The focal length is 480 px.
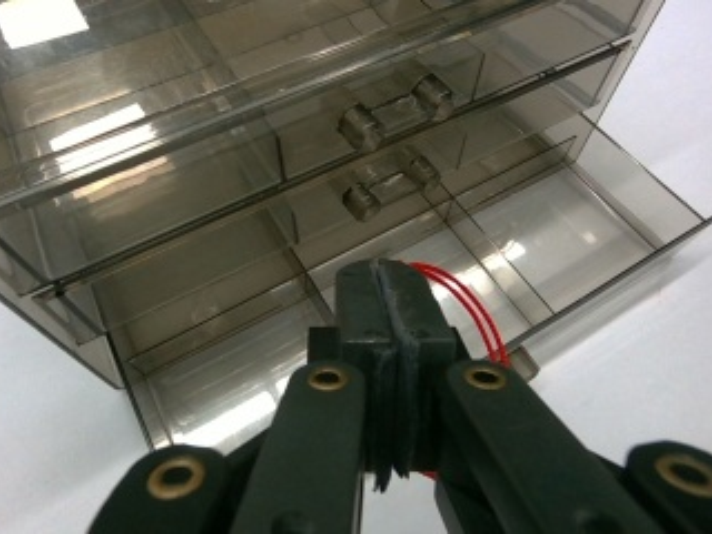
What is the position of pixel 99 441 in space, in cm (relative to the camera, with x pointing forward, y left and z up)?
(17.4, 9.5, -6.5)

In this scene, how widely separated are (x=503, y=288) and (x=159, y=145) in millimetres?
154

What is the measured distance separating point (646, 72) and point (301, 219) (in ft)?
0.844

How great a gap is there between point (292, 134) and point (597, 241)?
0.161 meters

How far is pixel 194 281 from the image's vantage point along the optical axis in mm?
161

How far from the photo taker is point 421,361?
7.9 cm

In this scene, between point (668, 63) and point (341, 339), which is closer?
point (341, 339)

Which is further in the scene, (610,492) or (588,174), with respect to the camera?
(588,174)

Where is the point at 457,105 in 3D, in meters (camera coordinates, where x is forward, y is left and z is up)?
(0.165, -0.034, 0.055)

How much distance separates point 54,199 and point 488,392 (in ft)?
0.338

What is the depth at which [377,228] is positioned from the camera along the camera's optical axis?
214 millimetres

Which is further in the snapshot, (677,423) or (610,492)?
(677,423)

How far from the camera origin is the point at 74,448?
0.566 ft

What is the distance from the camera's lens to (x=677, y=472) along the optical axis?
0.190ft

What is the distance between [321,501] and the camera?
1.95 inches

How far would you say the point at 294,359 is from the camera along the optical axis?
19.3 centimetres

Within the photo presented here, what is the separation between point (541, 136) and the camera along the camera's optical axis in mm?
235

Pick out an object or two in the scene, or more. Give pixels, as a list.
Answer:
- red rubber band [466,305]
